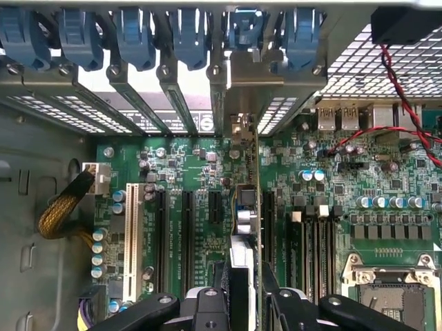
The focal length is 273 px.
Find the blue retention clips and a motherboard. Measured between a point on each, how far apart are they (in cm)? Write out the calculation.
Blue retention clips: at (134, 35), depth ≈ 9.6 cm
Motherboard: at (387, 173), depth ≈ 21.6 cm
Offset in the image plane ≈ 17.2 cm
Depth offset = 21.6 - 9.6 = 12.0 cm
Straight-line distance = √(offset in the image plane² + depth offset²) = √(17.2² + 12.0²) = 21.0 cm
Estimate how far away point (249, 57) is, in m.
0.108
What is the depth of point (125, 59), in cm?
10.1
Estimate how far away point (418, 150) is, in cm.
21.8
